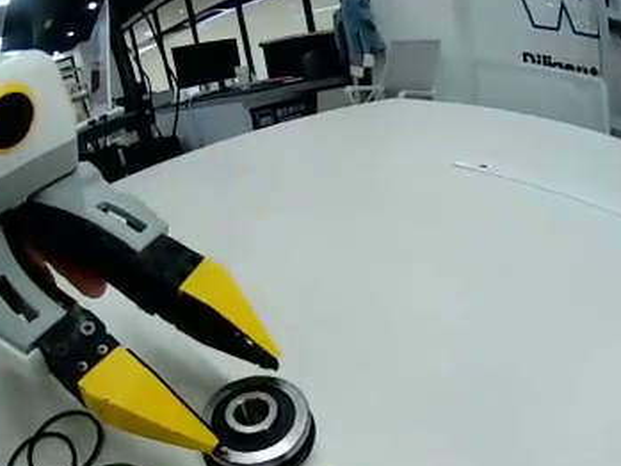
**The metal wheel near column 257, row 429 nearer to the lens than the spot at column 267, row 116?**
yes

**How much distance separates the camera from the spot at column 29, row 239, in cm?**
13 cm

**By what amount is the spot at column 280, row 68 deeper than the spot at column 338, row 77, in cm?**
85 cm

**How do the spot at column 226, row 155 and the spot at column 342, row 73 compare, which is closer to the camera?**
the spot at column 226, row 155

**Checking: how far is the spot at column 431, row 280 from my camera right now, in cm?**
22 cm

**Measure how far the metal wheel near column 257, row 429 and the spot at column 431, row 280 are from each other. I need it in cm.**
14 cm

